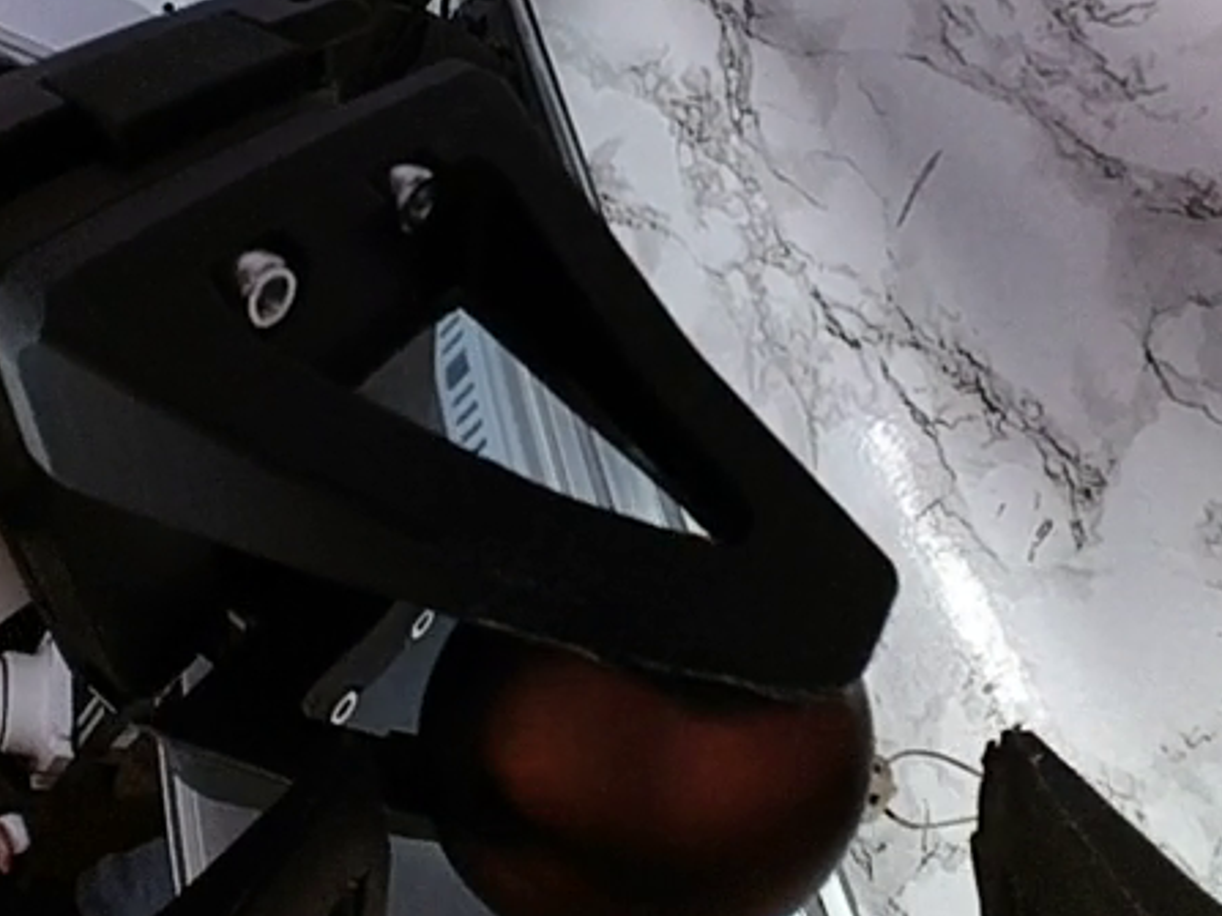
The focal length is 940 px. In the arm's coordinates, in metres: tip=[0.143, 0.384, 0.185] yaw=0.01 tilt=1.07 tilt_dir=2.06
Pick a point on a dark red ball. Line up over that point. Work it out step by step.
Dark red ball: at (646, 821)
Going straight down, the gripper lands at: (684, 798)
Gap right in the picture ≈ 0.011 m (measured in the arm's xy plane; from this camera angle, the point appears left of the landing spot)
Gap up in the picture ≈ 0.000 m
Picture right, in the arm's axes = (cos(yaw), sin(yaw)) = (cos(0.01), sin(0.01)) = (1.000, 0.010)
Picture up, in the arm's axes = (-sin(yaw), cos(yaw)) = (-0.010, 1.000)
Move = gap right × picture right + gap up × picture up = 0.011 × (1.000, 0.010) + 0.000 × (-0.010, 1.000) = (0.011, 0.000) m
Goal = tip + move = (0.143, 0.384) + (0.011, 0.000) = (0.154, 0.384) m
Length of the move = √(0.011² + 0.000²) = 0.011 m
Lined up before the move (within 0.02 m)? 0.011 < 0.02, so yes
